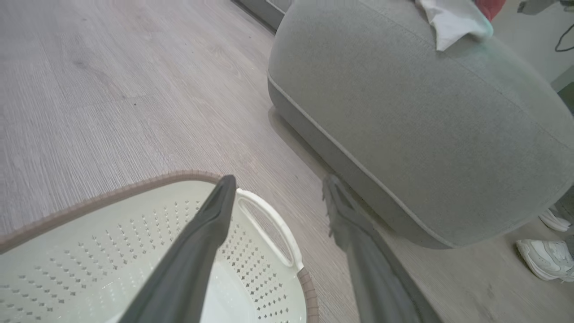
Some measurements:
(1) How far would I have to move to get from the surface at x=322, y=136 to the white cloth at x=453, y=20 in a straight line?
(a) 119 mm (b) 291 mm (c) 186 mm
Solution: (b) 291 mm
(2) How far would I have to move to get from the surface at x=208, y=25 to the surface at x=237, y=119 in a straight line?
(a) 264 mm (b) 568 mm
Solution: (b) 568 mm
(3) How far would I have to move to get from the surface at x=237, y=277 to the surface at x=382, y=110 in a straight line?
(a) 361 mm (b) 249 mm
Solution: (a) 361 mm
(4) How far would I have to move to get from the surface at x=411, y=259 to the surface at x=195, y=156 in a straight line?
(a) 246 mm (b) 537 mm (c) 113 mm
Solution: (b) 537 mm
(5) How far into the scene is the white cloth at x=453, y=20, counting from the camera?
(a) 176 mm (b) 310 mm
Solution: (b) 310 mm
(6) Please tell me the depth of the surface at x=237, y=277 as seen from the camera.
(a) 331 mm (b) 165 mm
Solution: (a) 331 mm
